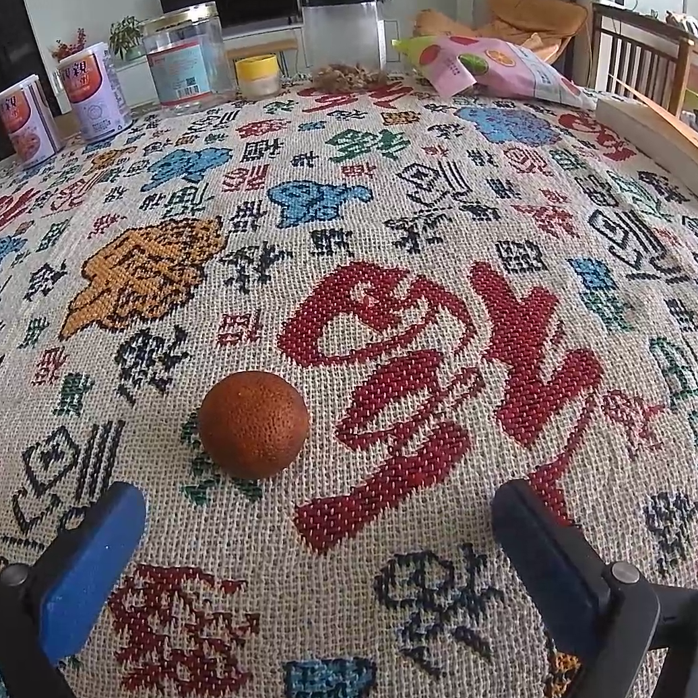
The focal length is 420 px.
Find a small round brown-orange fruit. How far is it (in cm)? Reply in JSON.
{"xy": [255, 418], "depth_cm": 11.1}
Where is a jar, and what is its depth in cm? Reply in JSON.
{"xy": [183, 43], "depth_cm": 31.9}
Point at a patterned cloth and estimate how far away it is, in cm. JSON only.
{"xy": [486, 293], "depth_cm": 16.1}
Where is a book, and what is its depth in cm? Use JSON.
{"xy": [618, 113], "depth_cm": 26.7}
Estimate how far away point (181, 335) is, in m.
0.166
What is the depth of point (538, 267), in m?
0.167
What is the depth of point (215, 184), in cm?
24.8
